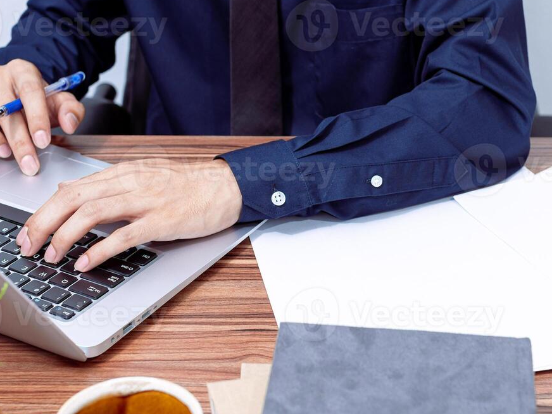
**Question:** Please verify whether the lens is less than 60 centimetres from the laptop key at (2,211).
A: Yes
B: No
**Answer:** B

**Question:** What distance is the shirt cuff at (269,181) from the camera at?
A: 140.3 centimetres
B: 86.3 centimetres
C: 228.1 centimetres
D: 370.9 centimetres
**Answer:** B

**Question:** Is the gap between the camera and the white paper sheet at (421,280) smaller than 120 centimetres?
A: No
B: Yes
**Answer:** B

**Question:** Using depth, how far is the shirt cuff at (269,181) from the laptop key at (2,211)?
A: 20.4 centimetres
B: 12.9 centimetres
**Answer:** A

**Question:** Which is farther from the spot the photo was taken from, the spot at pixel (177,196) or the spot at pixel (73,371)?
A: the spot at pixel (177,196)
B: the spot at pixel (73,371)
**Answer:** A

